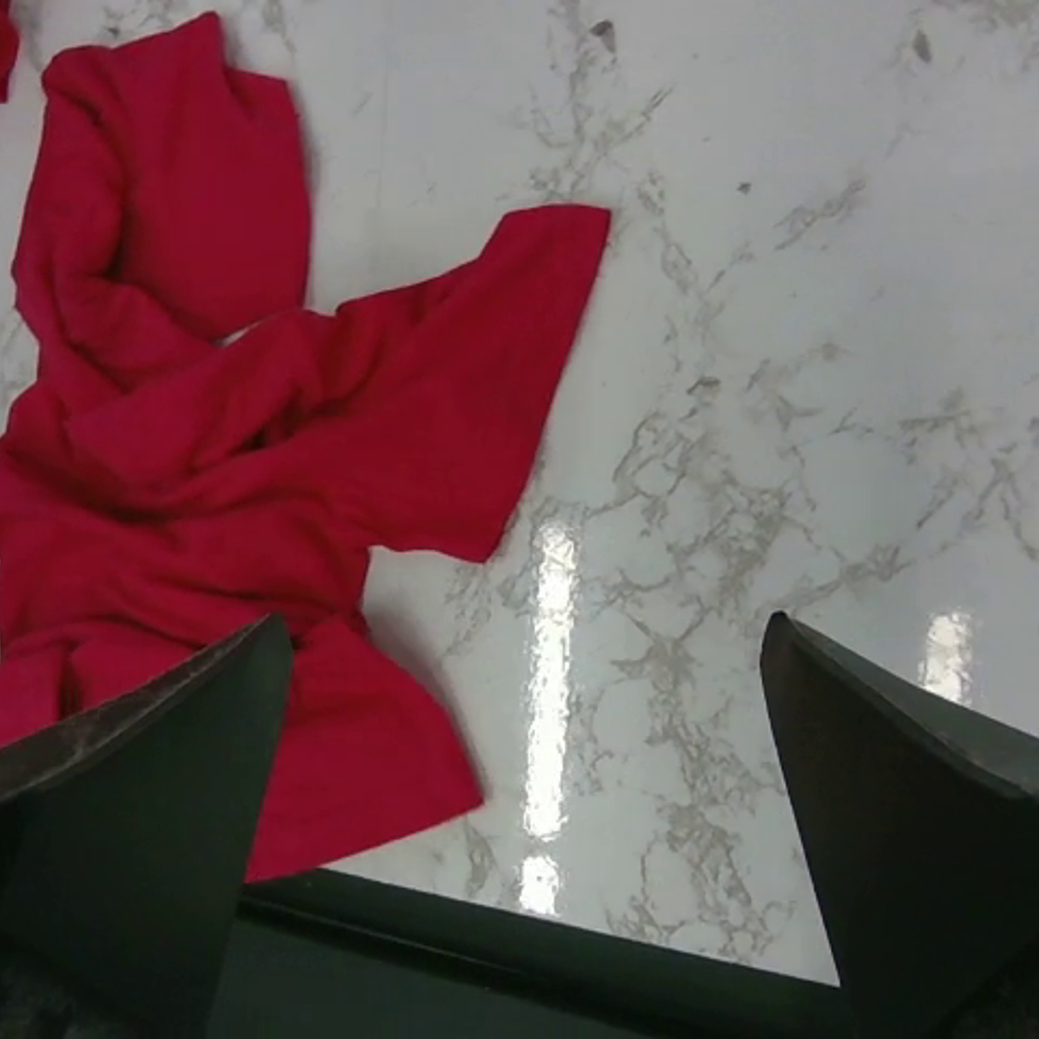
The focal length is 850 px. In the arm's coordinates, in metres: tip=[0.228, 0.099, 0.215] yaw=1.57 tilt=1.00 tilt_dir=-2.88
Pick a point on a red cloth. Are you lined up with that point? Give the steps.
Red cloth: at (182, 485)
Going straight down, the gripper lands at: (717, 610)
Offset right in the picture: about -0.249 m
Offset up in the picture: about 0.059 m
Picture right, in the arm's axes = (cos(yaw), sin(yaw)) = (cos(1.57), sin(1.57)) = (0.001, 1.000)
Picture up, in the arm's axes = (-sin(yaw), cos(yaw)) = (-1.000, 0.001)
Move = offset right * picture right + offset up * picture up = -0.249 * (0.001, 1.000) + 0.059 * (-1.000, 0.001) = (-0.059, -0.249) m
Goal = tip + move = (0.228, 0.099) + (-0.059, -0.249) = (0.169, -0.150) m
Distance to move = sqrt((-0.059)^2 + (-0.249)^2) = 0.256 m
Lined up (within 0.02 m)? 0.256 >= 0.02, so no
